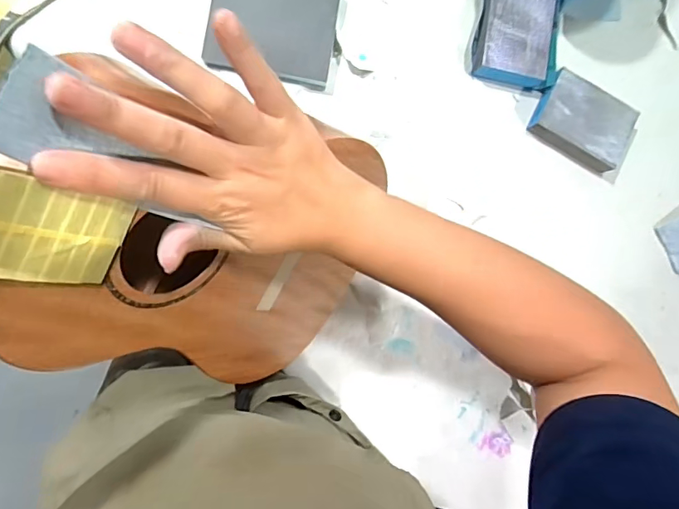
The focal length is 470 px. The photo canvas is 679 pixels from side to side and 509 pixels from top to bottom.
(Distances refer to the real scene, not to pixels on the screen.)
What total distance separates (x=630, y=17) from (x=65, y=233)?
59.5cm

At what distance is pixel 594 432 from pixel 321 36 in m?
0.399

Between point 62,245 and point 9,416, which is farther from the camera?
point 9,416

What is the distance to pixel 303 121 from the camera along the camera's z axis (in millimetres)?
252

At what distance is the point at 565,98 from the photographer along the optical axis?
1.540 ft

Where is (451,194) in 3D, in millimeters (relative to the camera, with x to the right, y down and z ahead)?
(117, -63, 482)

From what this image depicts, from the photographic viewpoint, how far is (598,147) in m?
0.468

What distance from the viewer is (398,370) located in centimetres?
46.8

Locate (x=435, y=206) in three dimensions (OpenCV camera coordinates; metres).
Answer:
(0.099, -0.050, 0.478)

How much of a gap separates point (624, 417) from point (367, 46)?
388mm

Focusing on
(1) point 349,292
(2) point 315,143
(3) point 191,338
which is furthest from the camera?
(1) point 349,292

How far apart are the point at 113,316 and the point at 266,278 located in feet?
0.341

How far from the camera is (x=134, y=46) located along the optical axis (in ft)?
0.598

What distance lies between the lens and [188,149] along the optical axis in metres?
0.213

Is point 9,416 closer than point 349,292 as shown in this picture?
No

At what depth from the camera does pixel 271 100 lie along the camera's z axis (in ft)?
0.773

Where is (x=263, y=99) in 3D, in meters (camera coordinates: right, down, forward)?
(-0.038, -0.077, 0.234)

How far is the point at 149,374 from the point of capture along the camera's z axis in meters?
0.598

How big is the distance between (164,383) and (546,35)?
1.885ft

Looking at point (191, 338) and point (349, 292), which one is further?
point (349, 292)

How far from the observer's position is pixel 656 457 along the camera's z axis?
0.802 feet

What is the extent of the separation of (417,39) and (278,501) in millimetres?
445

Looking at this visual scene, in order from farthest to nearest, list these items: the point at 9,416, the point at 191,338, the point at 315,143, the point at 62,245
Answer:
1. the point at 9,416
2. the point at 191,338
3. the point at 315,143
4. the point at 62,245
